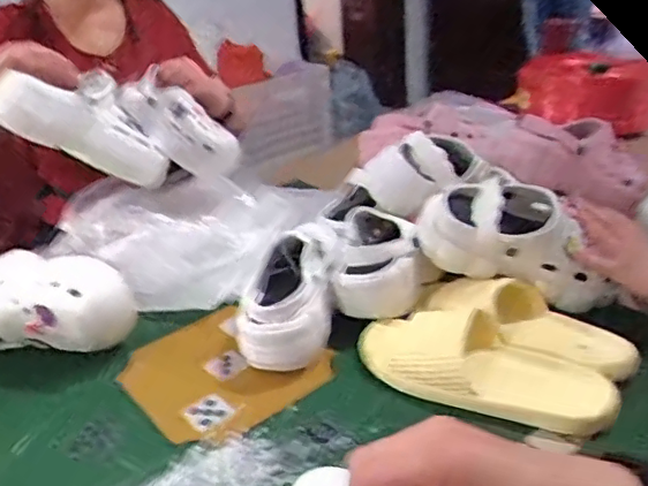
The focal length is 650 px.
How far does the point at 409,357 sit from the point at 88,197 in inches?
25.64

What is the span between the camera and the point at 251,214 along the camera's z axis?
1078 mm

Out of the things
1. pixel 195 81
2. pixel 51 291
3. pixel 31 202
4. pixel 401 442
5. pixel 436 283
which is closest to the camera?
pixel 401 442

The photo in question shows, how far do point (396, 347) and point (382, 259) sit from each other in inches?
4.63

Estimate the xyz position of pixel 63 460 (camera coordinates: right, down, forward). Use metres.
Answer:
(-0.266, 0.222, 0.666)

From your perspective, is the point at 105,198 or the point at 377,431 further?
the point at 105,198

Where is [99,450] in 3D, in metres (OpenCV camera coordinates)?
(-0.230, 0.213, 0.668)

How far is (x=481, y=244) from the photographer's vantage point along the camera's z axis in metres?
0.76

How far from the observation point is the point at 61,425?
0.70 m

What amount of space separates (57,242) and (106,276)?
45.2 centimetres

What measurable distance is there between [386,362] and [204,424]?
8.06 inches

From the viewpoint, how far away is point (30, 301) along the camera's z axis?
0.76 meters

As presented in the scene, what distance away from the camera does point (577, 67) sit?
1.47m

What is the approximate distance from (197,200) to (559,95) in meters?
0.75

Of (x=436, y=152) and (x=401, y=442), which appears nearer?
(x=401, y=442)

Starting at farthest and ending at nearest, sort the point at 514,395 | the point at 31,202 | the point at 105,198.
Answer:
the point at 31,202, the point at 105,198, the point at 514,395

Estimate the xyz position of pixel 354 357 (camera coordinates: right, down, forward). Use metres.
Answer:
(0.034, 0.127, 0.721)

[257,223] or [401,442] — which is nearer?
[401,442]

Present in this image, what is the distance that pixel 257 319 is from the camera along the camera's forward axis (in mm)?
716

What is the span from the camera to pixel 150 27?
129.4cm

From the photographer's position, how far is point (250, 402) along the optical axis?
28.16 inches

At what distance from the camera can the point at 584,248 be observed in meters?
0.77

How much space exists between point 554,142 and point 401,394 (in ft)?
1.46
